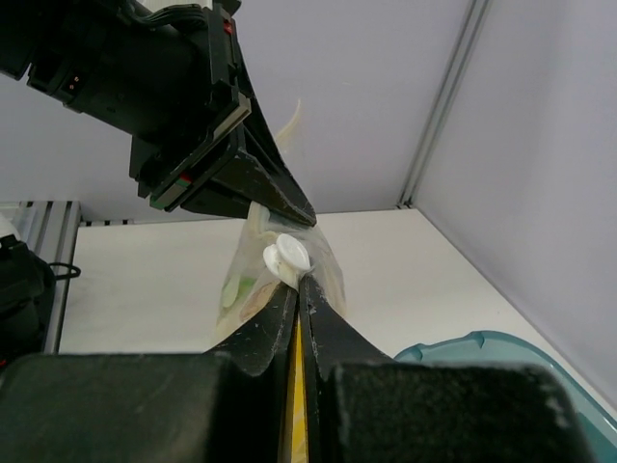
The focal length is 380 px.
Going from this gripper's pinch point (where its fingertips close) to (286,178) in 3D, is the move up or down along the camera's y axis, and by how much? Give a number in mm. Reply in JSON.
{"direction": "up", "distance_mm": 53}

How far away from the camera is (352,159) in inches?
32.85

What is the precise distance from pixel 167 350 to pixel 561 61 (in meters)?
0.72

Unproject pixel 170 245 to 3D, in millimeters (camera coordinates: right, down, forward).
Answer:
(-234, 18, 637)

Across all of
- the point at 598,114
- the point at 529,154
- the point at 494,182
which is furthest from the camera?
the point at 494,182

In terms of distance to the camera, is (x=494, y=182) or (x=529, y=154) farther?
(x=494, y=182)

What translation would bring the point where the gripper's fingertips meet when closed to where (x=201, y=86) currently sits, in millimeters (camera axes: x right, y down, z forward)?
(-45, -87, 20)

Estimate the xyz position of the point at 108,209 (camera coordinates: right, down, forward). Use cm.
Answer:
(-37.9, -4.7, 71.0)

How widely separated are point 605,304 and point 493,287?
18.1 centimetres

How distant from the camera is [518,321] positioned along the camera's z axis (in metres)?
0.65

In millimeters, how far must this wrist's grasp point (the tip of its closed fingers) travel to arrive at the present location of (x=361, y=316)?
458

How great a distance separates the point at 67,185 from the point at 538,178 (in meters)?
0.82

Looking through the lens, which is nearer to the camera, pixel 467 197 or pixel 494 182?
pixel 494 182

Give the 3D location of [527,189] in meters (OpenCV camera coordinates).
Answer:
(0.384, -0.079, 0.656)

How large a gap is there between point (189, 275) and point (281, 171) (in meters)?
0.41

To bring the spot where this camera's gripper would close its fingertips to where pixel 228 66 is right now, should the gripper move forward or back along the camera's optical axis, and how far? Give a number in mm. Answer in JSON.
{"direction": "forward", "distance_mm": 39}

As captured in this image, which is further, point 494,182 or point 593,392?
point 494,182

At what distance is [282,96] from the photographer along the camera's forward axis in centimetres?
69.6

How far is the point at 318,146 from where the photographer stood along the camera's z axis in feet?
2.57

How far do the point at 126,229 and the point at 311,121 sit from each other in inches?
15.65

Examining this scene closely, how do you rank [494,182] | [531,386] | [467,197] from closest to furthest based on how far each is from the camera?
[531,386], [494,182], [467,197]

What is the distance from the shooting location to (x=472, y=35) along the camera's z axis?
72.8 centimetres

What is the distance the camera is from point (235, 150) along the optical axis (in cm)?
17.3

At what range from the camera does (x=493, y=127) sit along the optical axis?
710 mm

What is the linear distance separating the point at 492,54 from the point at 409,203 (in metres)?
0.37

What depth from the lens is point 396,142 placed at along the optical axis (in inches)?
33.36

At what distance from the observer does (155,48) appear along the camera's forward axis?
6.47 inches
